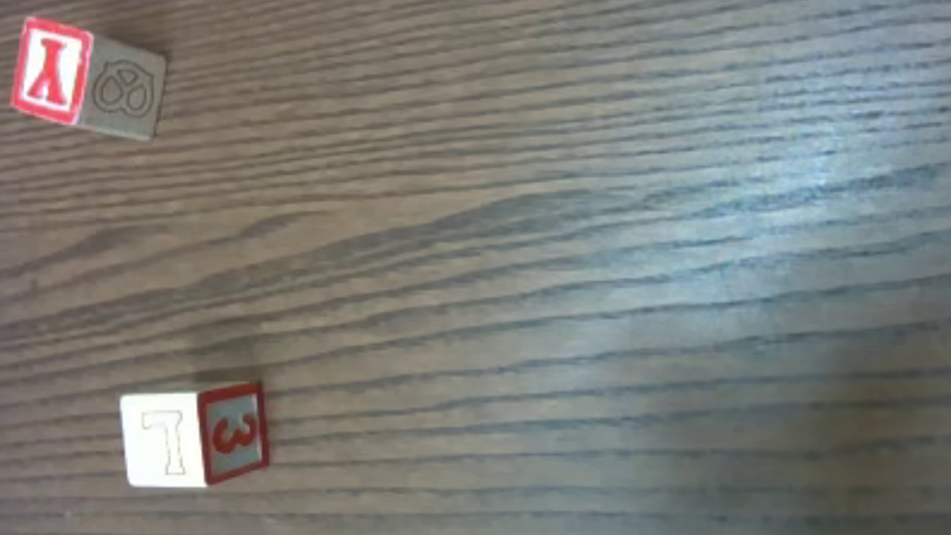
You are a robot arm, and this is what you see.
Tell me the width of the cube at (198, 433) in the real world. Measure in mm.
around 29 millimeters
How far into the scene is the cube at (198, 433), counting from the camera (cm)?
around 23.4 centimeters
